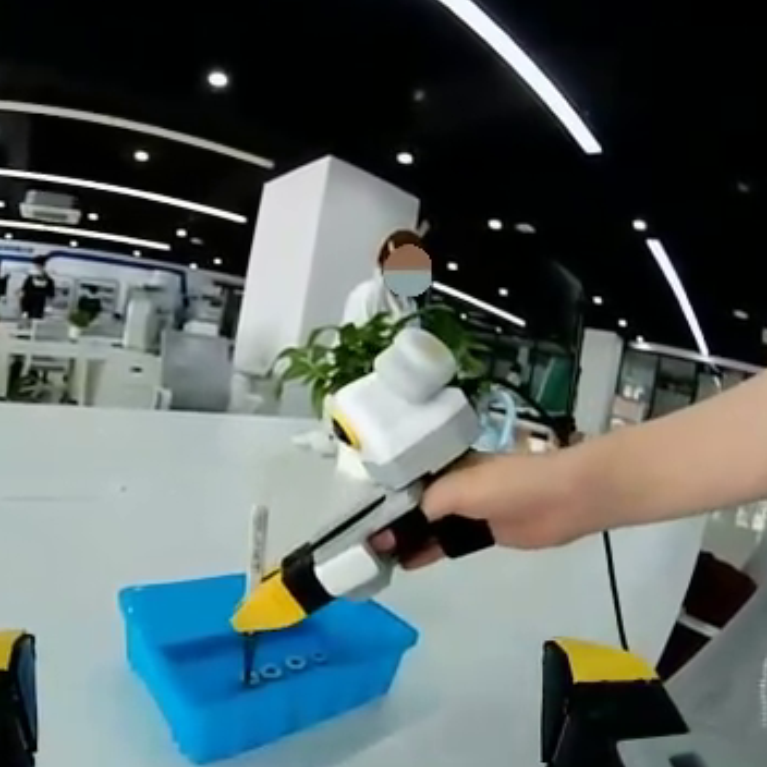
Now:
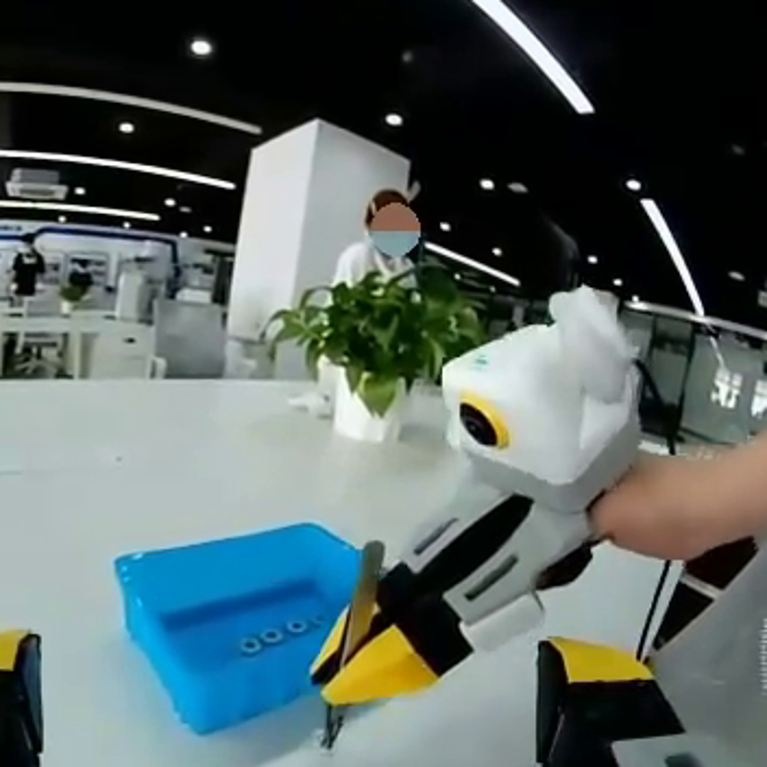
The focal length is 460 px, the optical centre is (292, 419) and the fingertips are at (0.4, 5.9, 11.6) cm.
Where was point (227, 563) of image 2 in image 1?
[229, 598]
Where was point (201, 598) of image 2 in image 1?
[202, 632]
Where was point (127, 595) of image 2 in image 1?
[129, 627]
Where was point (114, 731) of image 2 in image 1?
[113, 757]
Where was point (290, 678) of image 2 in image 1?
[291, 712]
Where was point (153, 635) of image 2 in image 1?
[154, 666]
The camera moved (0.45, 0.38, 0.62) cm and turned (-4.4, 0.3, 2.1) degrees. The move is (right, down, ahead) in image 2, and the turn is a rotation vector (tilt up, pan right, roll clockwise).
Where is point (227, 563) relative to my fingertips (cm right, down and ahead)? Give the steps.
Same point in image 1: (229, 598)
Lens distortion: small
Corrected for the turn = (229, 598) rotated by (4.4, -0.3, -2.1) degrees = (234, 561)
Parallax in x = 234 − 227 = 7 px, too small to triangulate
Depth ≈ 32.2 cm
Right of the camera ≈ -4.7 cm
Down from the camera ≈ 10.5 cm
From the fingertips = (right, down, depth) − fingertips = (-4.7, 10.5, 32.2) − (0.4, 5.9, 11.6) = (-5.1, 4.6, 20.6) cm
Would closing now pinch that exact spot? no
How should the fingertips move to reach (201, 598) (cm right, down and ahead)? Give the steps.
Same point in image 1: (202, 632)
Lens distortion: too large to triangulate
Depth ≈ 31.2 cm
Right of the camera ≈ -6.6 cm
Down from the camera ≈ 13.0 cm
From the fingertips = (right, down, depth) − fingertips = (-6.6, 13.0, 31.2) − (0.4, 5.9, 11.6) = (-7.0, 7.1, 19.6) cm
Would closing now pinch that exact spot? no
